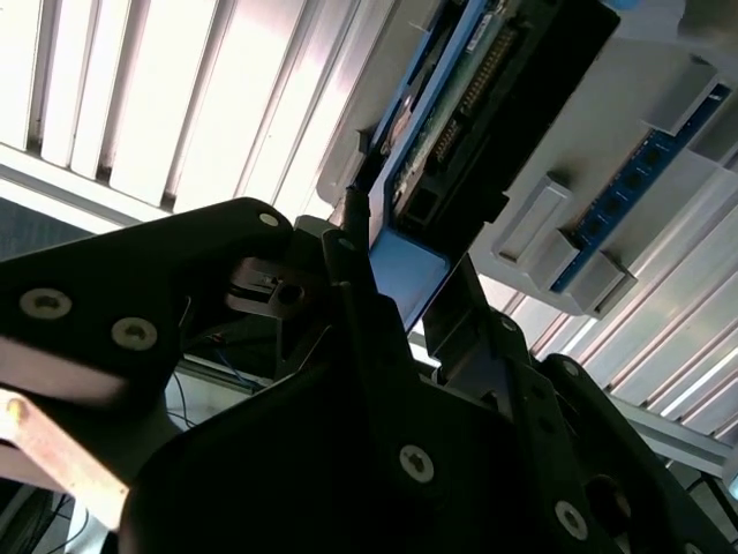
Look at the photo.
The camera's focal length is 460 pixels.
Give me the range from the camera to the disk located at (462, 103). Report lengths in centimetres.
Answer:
11.0 cm
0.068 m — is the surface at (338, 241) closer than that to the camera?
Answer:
nope
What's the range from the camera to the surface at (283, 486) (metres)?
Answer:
0.060 m
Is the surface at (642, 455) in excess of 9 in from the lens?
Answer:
nope
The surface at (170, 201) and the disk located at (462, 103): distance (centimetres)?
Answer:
22.8 cm
